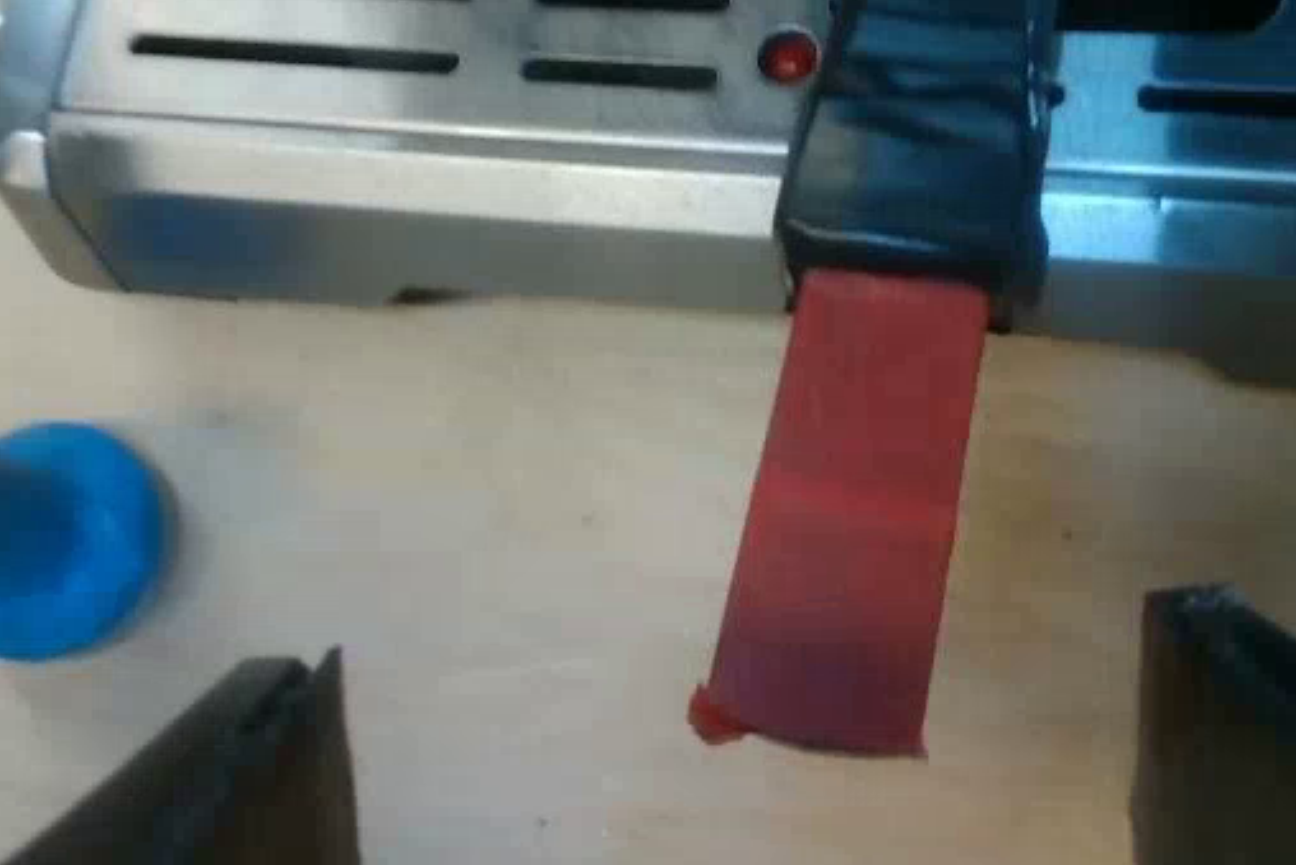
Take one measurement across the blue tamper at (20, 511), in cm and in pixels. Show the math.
Physical size ≈ 4.7 cm
Endpoints: (13, 660), (25, 430)
Size in the image = √((25 − 13)² + (660 − 430)²) = 230 px
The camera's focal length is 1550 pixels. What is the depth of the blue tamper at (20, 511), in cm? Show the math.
Distance = focal length × physical size ÷ size in the image = 1550 × 4.7 ÷ 230 = 31.7 cm
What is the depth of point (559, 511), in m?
0.321
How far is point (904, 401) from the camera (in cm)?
15.3
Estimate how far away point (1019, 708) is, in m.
0.295
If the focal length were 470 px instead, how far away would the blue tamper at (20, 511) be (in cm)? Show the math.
Distance = focal length × physical size ÷ size in the image = 470 × 4.7 ÷ 230 = 9.6 cm
